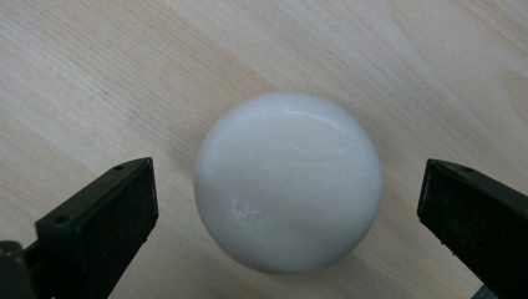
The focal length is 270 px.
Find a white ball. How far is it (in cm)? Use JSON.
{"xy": [287, 182], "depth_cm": 9.5}
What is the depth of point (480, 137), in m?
0.123
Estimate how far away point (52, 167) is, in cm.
12.8
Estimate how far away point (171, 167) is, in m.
0.127
